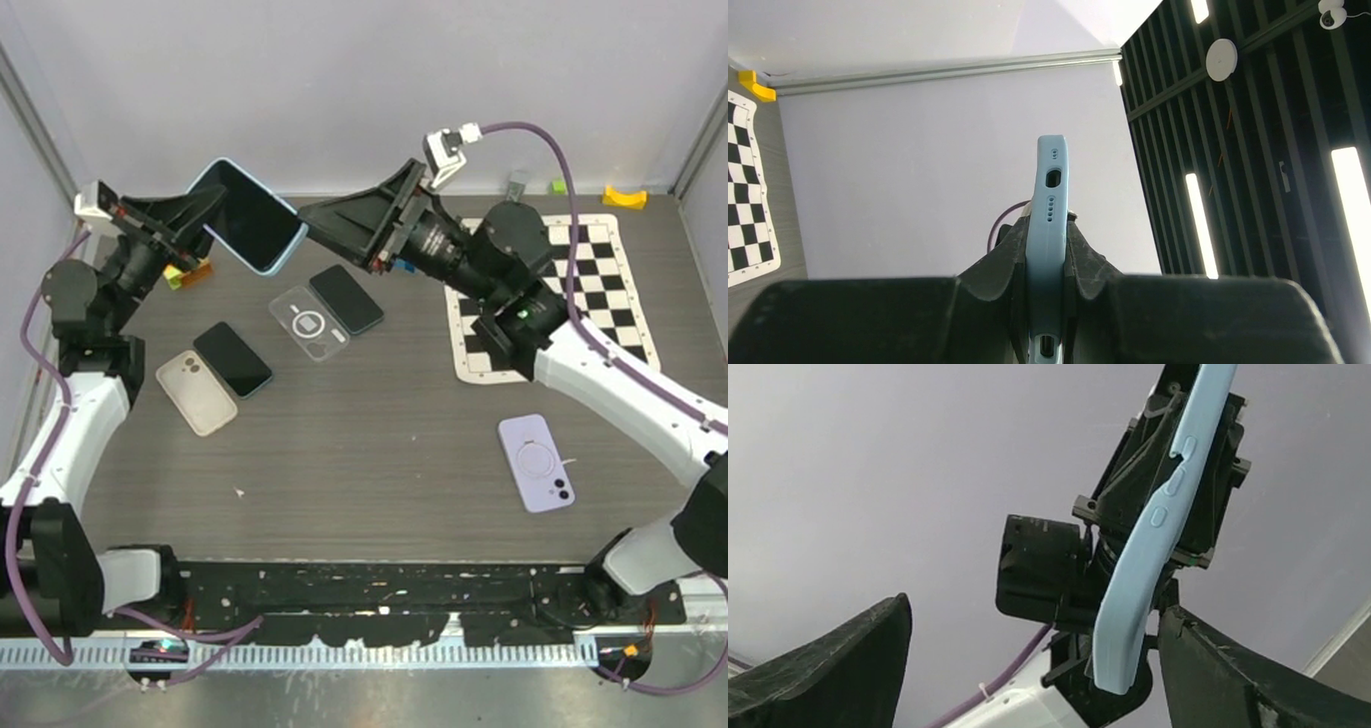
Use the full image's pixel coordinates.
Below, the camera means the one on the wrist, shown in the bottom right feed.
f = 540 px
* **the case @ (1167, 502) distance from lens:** 0.18 metres
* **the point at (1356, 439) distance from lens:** 0.66 metres
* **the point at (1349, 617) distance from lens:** 0.70 metres
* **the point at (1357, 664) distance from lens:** 0.62 metres
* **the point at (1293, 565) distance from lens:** 0.71 metres
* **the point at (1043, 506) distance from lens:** 0.69 metres
